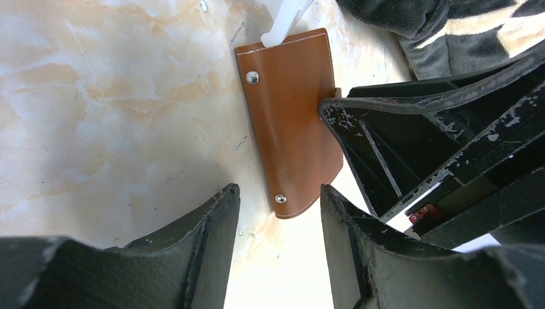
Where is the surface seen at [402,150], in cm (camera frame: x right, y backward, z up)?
(6.1, -13.5, 0.2)

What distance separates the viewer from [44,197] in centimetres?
8.9

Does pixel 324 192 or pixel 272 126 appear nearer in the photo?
pixel 324 192

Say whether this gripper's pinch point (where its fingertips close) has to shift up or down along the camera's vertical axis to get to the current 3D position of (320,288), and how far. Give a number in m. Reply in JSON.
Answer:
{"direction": "down", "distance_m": 0.102}

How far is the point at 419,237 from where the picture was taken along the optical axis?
4.98 inches

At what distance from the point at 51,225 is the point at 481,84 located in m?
0.151

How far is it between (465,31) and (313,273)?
261 millimetres

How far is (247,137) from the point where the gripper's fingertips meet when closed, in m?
0.035

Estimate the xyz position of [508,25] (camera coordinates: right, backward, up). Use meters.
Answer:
(0.211, -0.251, 0.118)

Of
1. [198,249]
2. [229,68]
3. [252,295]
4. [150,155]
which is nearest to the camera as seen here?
[198,249]

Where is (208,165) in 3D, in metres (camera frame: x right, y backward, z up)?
(-0.034, -0.139, -0.006)

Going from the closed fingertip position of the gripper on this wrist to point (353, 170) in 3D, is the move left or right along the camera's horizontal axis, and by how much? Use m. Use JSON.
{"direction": "right", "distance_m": 0.044}

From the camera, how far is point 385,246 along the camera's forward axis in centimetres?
7.0

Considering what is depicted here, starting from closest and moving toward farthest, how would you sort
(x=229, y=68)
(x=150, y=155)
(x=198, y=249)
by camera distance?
(x=198, y=249)
(x=150, y=155)
(x=229, y=68)

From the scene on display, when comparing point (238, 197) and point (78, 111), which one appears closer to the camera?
point (78, 111)

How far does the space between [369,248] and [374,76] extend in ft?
0.857

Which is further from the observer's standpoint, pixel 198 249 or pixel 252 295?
pixel 252 295

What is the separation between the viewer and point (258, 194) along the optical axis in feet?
0.558

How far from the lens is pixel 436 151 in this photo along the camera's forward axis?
0.395 feet

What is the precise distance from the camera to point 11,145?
0.082 metres

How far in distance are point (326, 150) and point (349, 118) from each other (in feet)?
0.135

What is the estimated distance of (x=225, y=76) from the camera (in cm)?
14.1

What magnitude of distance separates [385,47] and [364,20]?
4.07 inches

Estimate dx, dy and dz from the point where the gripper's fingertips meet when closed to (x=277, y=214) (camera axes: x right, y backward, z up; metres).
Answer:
(0.001, -0.029, -0.019)

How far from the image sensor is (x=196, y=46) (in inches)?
4.96

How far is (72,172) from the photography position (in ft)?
0.309

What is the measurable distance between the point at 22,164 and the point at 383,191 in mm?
150
